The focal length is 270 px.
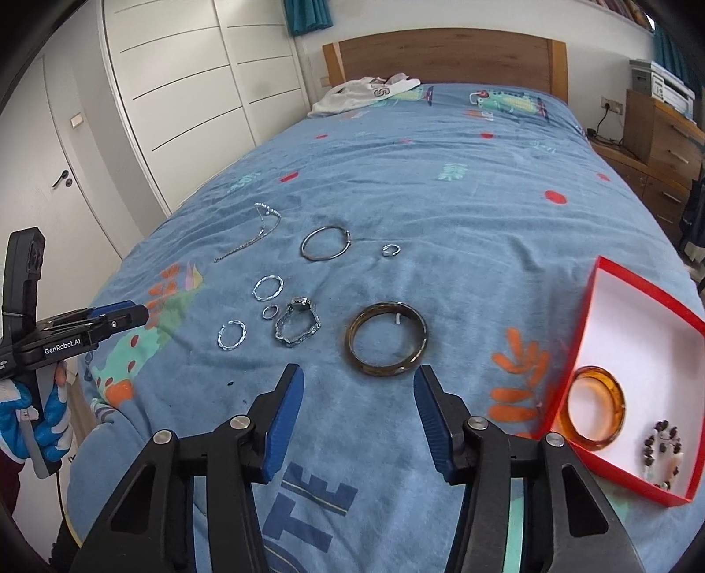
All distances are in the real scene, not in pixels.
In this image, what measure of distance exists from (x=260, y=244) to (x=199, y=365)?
0.202m

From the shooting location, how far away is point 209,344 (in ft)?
0.941

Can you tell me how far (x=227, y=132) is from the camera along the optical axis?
1.154m

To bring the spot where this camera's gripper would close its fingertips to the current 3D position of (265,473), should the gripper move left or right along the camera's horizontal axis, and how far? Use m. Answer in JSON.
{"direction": "left", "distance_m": 0.027}

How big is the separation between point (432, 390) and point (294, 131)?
4.101ft

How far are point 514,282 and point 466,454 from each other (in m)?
0.239

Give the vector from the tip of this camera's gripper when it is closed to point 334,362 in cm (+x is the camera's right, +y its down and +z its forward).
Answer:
(-2.2, 1.8, 10.6)

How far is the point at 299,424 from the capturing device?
0.203 m

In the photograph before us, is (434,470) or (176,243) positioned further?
(176,243)

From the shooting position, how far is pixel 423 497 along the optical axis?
0.494 ft

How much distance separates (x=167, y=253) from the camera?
0.476 meters

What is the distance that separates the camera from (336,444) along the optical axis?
0.188 meters

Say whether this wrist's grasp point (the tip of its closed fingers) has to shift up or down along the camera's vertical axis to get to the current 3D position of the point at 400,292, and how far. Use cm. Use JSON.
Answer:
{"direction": "up", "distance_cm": 4.5}

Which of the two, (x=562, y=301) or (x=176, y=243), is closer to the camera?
(x=562, y=301)

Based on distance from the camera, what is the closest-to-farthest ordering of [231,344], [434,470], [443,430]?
[443,430] < [434,470] < [231,344]

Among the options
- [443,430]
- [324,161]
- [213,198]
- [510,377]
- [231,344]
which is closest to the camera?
[443,430]

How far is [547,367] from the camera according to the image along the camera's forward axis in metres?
0.185

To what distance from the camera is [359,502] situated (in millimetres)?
157

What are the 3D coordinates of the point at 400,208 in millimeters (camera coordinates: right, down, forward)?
(61, -133, 375)

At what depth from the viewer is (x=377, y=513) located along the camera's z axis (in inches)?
5.85

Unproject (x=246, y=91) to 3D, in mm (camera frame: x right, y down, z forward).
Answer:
(-664, -1239, 1155)

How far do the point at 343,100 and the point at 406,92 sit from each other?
34.0 centimetres

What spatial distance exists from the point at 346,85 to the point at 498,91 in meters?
0.836

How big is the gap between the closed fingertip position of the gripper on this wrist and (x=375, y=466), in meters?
0.095

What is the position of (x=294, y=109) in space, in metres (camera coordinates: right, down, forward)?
(-0.466, -1.378, 1.561)

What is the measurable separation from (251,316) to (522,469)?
0.984 ft

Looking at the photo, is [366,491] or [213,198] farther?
[213,198]
